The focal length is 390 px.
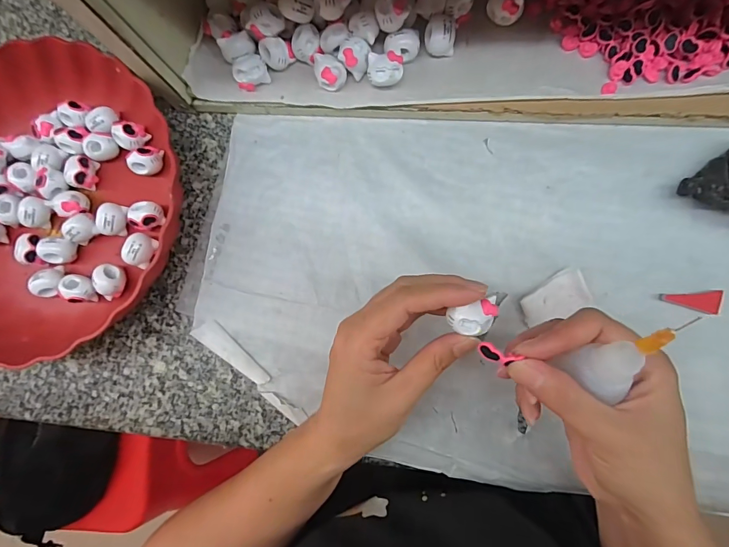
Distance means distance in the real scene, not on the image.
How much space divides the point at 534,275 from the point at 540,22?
18.1 cm

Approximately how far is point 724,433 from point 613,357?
6.24 inches

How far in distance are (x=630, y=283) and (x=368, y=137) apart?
0.215 meters

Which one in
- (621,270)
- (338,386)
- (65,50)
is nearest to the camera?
(338,386)

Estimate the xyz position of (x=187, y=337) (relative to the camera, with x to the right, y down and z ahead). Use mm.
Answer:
(-139, 50, 305)

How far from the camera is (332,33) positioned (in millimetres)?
279

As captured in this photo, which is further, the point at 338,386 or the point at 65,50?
the point at 65,50

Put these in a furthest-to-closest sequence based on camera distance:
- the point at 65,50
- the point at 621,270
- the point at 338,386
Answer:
the point at 65,50 → the point at 621,270 → the point at 338,386

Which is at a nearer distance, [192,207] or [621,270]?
[621,270]

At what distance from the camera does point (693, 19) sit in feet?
0.823

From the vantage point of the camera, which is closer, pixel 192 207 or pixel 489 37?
pixel 489 37

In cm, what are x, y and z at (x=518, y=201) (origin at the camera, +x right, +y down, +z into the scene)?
(11.2, -5.2, 28.1)

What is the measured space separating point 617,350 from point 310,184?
22.8cm

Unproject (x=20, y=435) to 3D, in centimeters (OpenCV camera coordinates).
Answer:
(-45.2, 21.3, 50.8)

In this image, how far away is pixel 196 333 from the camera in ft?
0.982

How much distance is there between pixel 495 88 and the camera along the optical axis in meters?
0.275

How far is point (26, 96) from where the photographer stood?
0.332m

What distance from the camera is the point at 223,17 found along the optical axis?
29.4cm

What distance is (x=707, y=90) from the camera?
0.257 meters

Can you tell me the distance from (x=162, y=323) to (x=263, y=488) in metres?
0.152

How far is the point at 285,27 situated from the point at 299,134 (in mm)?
75

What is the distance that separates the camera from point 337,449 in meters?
0.216

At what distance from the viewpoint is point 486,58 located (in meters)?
0.283
